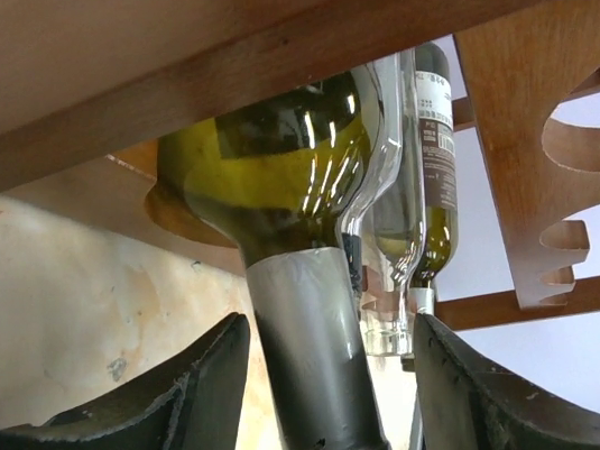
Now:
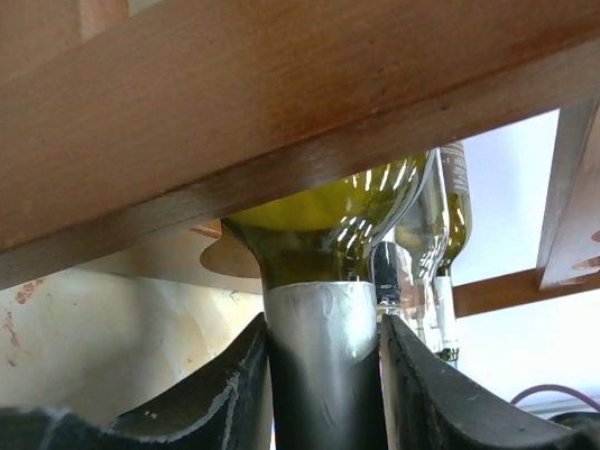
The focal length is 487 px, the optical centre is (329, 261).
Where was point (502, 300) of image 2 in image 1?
[485, 318]
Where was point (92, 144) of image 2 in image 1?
[26, 70]
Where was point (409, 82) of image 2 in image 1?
[253, 17]
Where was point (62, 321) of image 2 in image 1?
[14, 250]
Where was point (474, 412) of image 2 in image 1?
on the gripper
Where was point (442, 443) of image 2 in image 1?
on the gripper
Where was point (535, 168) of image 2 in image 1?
hidden
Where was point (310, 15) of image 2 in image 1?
out of view
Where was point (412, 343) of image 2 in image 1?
on the gripper
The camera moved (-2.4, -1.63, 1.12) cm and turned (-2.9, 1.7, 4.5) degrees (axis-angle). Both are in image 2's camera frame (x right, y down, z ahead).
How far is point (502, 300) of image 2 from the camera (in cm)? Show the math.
Same point in image 1: (485, 318)
Lens distortion: small
Corrected for the turn = (485, 318) rotated by (2.9, -1.7, -4.5) degrees = (472, 281)
Disparity in x = 472 - 502 = -30 px
Pixels from centre = 472 - 329 = 143 px
Depth = (focal length * move right - pixels from centre * move ahead) / disparity = (487 * (-2.4) - 143 * 1.12) / (-30) = (-1168.8 - 160.16) / (-30) = -1328.96 / (-30) = 44.3 cm
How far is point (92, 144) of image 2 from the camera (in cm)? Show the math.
Same point in image 1: (26, 70)
Lens distortion: small
Corrected for the turn = (26, 70) rotated by (2.9, -1.7, -4.5) degrees = (-17, 63)
Disparity in x = -17 - 92 = -109 px
Pixels from centre = -17 - 329 = -346 px
Depth = (focal length * move right - pixels from centre * move ahead) / disparity = (487 * (-2.4) - (-346) * 1.12) / (-109) = (-1168.8 - (-387.52)) / (-109) = -781.28 / (-109) = 7.2 cm
